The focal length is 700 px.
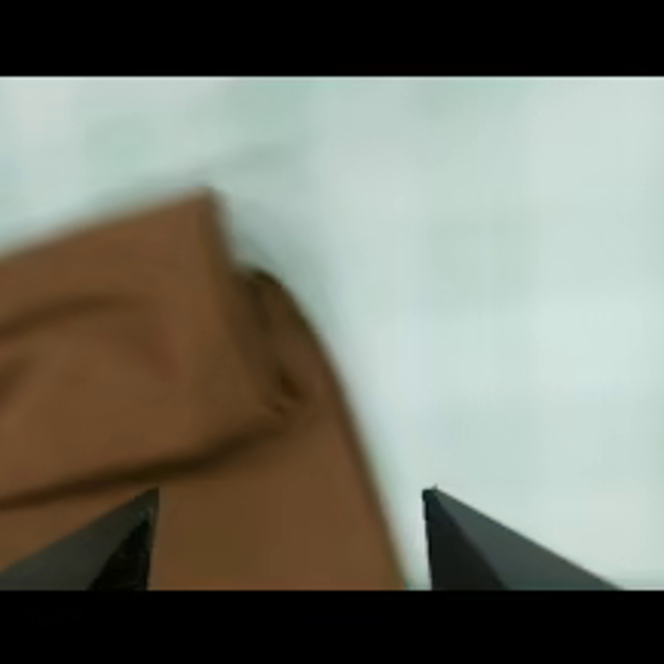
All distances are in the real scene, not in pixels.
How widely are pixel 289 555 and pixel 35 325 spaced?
0.157 metres

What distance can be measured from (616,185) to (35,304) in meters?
0.241

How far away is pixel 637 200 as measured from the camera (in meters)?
0.251

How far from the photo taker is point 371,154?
282 mm

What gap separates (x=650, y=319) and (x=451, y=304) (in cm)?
6.9

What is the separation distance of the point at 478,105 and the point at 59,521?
0.267m

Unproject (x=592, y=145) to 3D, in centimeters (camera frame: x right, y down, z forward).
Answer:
(8.9, -6.4, 25.4)

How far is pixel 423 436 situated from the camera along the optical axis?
29.3 cm

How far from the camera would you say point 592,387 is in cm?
26.5

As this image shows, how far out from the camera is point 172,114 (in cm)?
31.1

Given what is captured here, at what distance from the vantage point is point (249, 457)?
0.314m

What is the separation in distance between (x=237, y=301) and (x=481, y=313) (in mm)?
98

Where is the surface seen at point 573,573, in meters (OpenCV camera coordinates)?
(0.048, 0.048, 0.140)

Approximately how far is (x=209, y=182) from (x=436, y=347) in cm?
12.2

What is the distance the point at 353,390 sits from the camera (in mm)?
301

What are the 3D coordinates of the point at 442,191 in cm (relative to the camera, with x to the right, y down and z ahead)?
(4.2, -5.4, 27.4)

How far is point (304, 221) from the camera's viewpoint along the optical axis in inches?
11.69

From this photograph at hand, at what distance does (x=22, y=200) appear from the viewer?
0.347 metres
